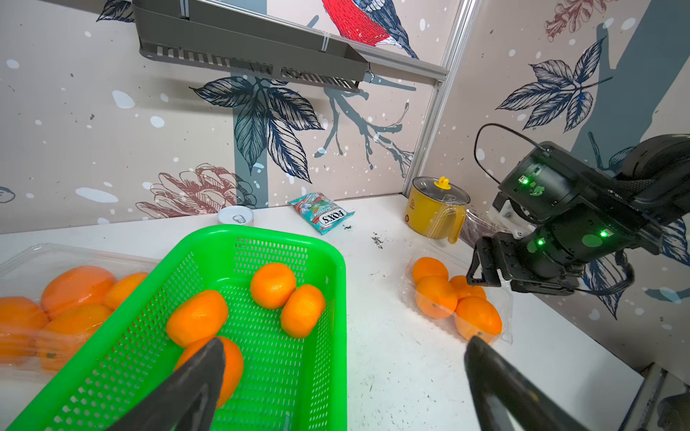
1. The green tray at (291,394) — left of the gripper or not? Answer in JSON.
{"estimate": true}
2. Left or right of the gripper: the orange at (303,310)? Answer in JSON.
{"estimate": "left"}
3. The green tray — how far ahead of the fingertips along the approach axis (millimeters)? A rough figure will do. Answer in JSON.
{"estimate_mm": 122}
